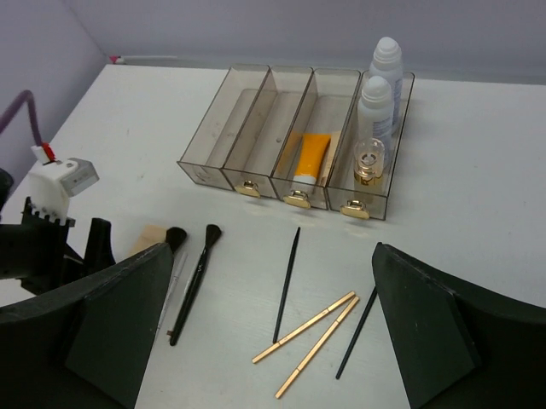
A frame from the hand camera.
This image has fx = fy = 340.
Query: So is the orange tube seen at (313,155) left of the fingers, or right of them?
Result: Looks like right.
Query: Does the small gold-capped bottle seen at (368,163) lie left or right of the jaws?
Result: Confirmed: right.
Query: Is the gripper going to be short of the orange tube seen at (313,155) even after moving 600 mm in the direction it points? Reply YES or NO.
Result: NO.
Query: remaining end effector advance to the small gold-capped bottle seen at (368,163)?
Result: Approximately 21.4 cm.
